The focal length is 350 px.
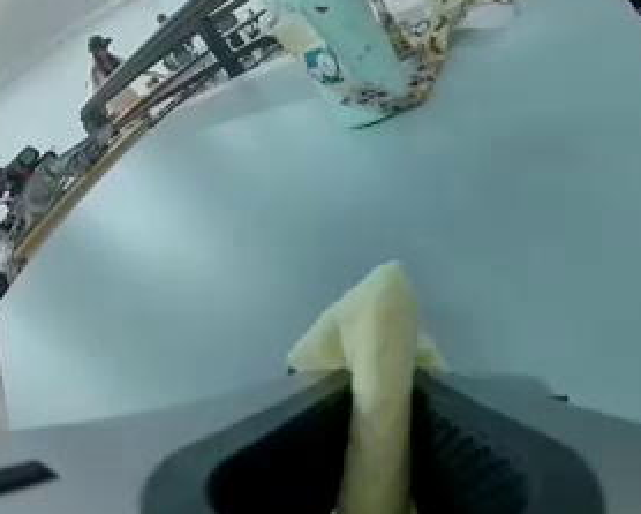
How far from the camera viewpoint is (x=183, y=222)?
14.46 inches

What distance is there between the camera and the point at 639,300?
9.8 cm

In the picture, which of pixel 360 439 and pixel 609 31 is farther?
pixel 609 31

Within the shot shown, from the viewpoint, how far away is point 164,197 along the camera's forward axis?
0.46 m

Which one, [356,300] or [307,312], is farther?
[307,312]

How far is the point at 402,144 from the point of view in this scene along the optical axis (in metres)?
0.24

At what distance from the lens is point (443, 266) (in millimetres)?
160

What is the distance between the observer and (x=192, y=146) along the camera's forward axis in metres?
0.57

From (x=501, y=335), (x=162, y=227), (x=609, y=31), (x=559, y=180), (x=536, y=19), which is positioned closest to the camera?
(x=501, y=335)

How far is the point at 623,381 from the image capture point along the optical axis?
8.9 cm

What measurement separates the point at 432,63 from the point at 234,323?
30.2cm

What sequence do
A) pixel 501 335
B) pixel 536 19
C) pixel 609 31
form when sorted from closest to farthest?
pixel 501 335
pixel 609 31
pixel 536 19

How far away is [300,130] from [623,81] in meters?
0.30

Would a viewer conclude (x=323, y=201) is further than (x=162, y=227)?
No

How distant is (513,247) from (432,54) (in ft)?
0.91

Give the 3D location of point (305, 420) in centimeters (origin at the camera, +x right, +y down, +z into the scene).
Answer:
(-0.4, 4.1, 8.4)

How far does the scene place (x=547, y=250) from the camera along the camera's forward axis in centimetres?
13.3

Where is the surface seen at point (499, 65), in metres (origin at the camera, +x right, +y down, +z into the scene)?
(0.154, -0.165, 0.243)

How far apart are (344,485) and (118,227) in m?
0.52

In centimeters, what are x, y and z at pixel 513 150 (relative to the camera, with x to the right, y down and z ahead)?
(11.5, -6.1, 17.8)

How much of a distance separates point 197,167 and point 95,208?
38.3 centimetres

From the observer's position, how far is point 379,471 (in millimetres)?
94

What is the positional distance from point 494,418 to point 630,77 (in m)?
0.24
